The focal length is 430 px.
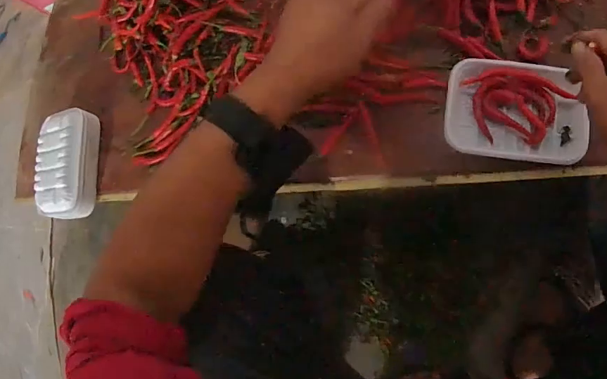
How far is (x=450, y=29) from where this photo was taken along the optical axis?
37.0 cm

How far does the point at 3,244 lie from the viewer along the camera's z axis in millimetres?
1027

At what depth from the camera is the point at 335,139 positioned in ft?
1.368

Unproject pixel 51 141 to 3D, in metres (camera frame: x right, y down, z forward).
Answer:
(-0.331, -0.056, 0.490)

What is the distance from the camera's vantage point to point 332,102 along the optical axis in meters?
0.412

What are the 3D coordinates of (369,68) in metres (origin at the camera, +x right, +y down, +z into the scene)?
(0.061, -0.115, 0.398)

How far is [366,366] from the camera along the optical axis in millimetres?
663

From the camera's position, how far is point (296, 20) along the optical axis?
31.3 centimetres

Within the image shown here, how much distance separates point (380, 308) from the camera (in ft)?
2.174

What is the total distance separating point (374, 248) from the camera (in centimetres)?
68.0

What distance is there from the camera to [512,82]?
14.02 inches
